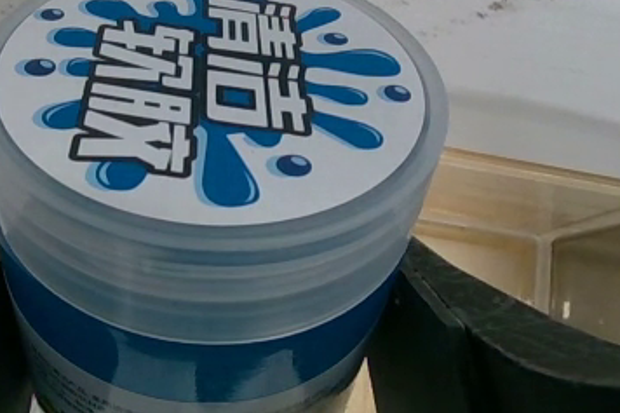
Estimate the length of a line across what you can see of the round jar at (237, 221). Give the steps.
Real size: about 5.6 cm
Edges: (6, 265), (425, 186)
Size in the image = sqrt((425 - 6)^2 + (265 - 186)^2) = 426 px
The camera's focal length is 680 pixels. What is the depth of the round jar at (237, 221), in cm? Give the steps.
Distance from the camera = focal length * real size / size in the image = 680 * 5.6 / 426 = 8.9 cm
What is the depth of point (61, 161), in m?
0.077
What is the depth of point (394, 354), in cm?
11.3
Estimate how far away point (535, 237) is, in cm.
23.4
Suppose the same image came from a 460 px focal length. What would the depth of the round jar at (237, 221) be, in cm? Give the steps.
Distance from the camera = focal length * real size / size in the image = 460 * 5.6 / 426 = 6.0 cm
